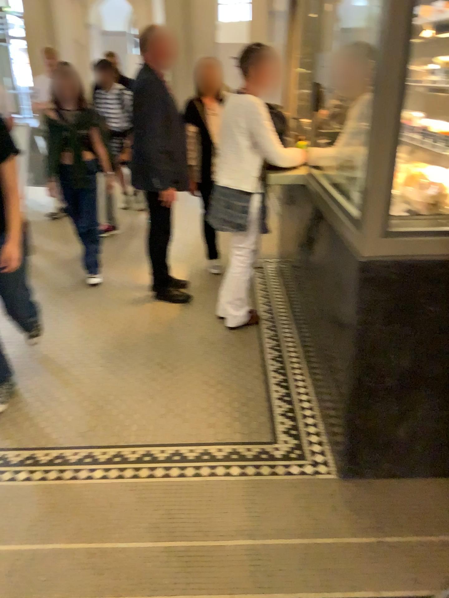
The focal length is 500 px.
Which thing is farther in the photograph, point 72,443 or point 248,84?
point 248,84

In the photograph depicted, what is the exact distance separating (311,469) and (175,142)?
216cm

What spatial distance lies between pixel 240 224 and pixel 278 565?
175cm

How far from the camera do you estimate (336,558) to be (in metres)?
1.67

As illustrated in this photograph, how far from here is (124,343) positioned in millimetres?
3039

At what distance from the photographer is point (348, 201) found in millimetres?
1962

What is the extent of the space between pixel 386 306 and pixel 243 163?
133cm

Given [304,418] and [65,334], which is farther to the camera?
[65,334]

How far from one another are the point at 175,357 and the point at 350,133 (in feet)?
5.17

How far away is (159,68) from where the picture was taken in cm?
314

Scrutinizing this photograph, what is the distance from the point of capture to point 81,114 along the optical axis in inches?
152

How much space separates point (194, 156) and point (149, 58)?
76 cm

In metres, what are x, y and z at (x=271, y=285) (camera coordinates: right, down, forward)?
(0.35, -0.09, 3.80)

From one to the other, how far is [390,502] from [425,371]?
1.72ft

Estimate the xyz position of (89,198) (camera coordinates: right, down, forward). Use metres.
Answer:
(-1.08, -0.78, 3.92)

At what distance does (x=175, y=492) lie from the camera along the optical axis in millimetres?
1949

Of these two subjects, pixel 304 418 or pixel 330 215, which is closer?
pixel 330 215

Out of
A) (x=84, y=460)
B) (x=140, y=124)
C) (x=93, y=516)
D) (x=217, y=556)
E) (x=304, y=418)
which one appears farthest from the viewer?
(x=140, y=124)

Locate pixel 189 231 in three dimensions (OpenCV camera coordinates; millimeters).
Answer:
(-342, -628, 4719)

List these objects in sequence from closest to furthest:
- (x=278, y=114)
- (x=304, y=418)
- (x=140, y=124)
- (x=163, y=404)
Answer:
(x=304, y=418)
(x=163, y=404)
(x=278, y=114)
(x=140, y=124)

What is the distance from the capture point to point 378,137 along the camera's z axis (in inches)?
57.6

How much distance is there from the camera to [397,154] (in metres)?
1.96

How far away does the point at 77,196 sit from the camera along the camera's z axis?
390 cm
